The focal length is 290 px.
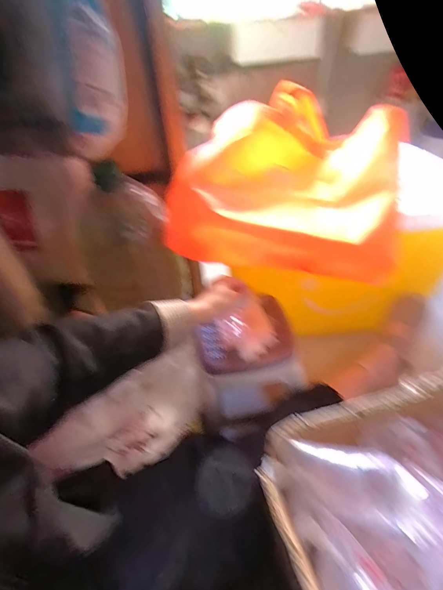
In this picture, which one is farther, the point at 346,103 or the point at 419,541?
the point at 346,103

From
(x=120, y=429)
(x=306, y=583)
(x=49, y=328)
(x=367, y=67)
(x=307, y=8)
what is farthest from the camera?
(x=367, y=67)

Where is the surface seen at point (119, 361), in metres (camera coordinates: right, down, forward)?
(-0.139, 0.090, 0.402)

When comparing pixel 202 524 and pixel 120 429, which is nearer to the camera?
pixel 202 524

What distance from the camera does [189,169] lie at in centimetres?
59.0

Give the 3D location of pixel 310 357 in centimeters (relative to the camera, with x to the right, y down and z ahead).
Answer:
(26.5, 18.6, 87.5)

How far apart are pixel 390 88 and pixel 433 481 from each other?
2269 mm

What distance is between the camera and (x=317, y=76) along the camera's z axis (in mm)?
1450

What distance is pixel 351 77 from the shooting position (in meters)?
1.612

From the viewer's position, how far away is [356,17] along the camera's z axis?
1330mm

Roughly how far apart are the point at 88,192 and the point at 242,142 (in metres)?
0.354

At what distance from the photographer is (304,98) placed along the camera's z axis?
70.1 centimetres

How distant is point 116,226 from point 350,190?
48.8 cm

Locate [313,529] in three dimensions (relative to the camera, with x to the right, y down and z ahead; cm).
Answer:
(8.8, 22.5, 28.3)

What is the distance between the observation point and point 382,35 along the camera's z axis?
1457 millimetres

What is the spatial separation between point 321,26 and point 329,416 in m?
1.696

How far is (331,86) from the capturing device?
1.590 metres

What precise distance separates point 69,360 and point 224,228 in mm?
371

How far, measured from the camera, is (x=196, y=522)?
38.9cm

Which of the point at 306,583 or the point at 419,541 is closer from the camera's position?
the point at 306,583

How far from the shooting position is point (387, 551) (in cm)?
31.3

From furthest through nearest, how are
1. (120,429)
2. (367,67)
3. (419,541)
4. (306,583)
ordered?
(367,67), (120,429), (419,541), (306,583)

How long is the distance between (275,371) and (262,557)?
295 mm
